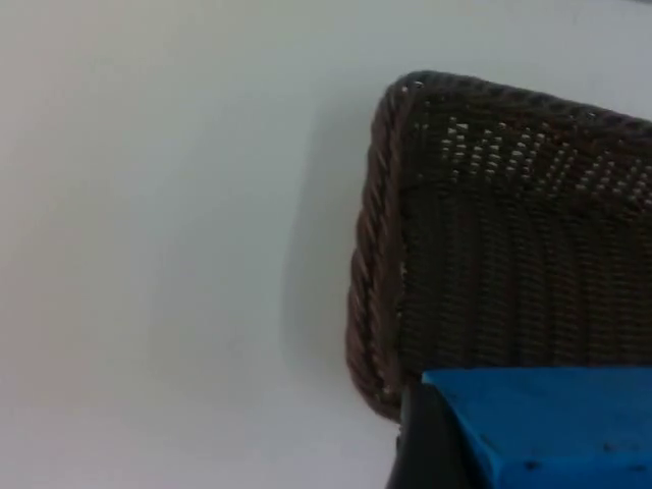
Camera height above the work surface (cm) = 33.2
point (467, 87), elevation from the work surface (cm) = 6.9
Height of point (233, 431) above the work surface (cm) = 0.0
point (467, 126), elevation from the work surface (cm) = 5.0
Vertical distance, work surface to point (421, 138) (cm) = 4.2
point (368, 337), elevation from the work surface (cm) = 7.2
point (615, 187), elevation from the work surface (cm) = 3.3
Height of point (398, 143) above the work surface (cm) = 6.9
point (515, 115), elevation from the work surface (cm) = 6.3
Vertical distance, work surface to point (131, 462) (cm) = 0.0
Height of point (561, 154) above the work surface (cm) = 4.8
